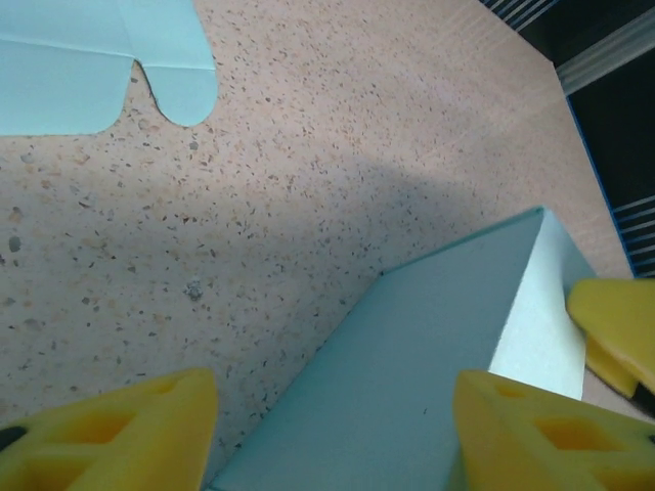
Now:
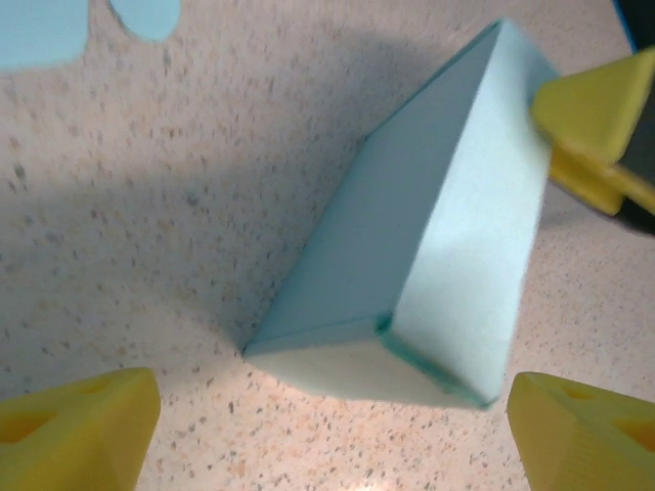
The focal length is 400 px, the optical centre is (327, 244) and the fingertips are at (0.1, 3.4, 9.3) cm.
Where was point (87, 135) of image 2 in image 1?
[97, 213]
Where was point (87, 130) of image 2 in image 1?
[98, 209]
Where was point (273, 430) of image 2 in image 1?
out of view
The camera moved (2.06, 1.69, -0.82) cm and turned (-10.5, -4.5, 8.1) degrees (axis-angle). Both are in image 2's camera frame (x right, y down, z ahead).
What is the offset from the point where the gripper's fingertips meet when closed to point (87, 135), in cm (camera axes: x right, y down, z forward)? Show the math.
Match in image 1: (97, 213)
Lens distortion: small
With the camera's turn undone = (97, 213) rotated by (10.5, 4.5, -8.1) degrees = (125, 171)
Shift in x = 125 - 87 = 38 px
Pixels from centre = 125 - 327 = -202 px
Depth = (focal length * move right - pixels from centre * move ahead) / shift = (400 * 2.06 - (-202) * (-0.82)) / 38 = (824 - 165.64) / 38 = 658.36 / 38 = 17.3 cm
Right of the camera = (x - centre x) * depth / focal length = (87 - 327) * 17.3 / 400 = -10.4 cm
Down from the camera = (y - centre y) * depth / focal length = (135 - 244) * 17.3 / 400 = -4.7 cm
From the fingertips = (right, down, depth) - fingertips = (-10.4, -4.7, 17.3) - (0.1, 3.4, 9.3) = (-10.5, -8.1, 8.0) cm
Between the fingers? no
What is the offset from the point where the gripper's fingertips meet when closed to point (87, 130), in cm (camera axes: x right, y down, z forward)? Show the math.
Match in image 1: (98, 209)
Lens distortion: small
With the camera's turn undone = (98, 209) rotated by (10.5, 4.5, -8.1) degrees = (125, 167)
Shift in x = 125 - 87 = 38 px
Pixels from centre = 125 - 327 = -202 px
Depth = (focal length * move right - pixels from centre * move ahead) / shift = (400 * 2.06 - (-202) * (-0.82)) / 38 = (824 - 165.64) / 38 = 658.36 / 38 = 17.3 cm
Right of the camera = (x - centre x) * depth / focal length = (87 - 327) * 17.3 / 400 = -10.4 cm
Down from the camera = (y - centre y) * depth / focal length = (130 - 244) * 17.3 / 400 = -4.9 cm
From the fingertips = (right, down, depth) - fingertips = (-10.4, -4.9, 17.3) - (0.1, 3.4, 9.3) = (-10.5, -8.3, 8.0) cm
Between the fingers? no
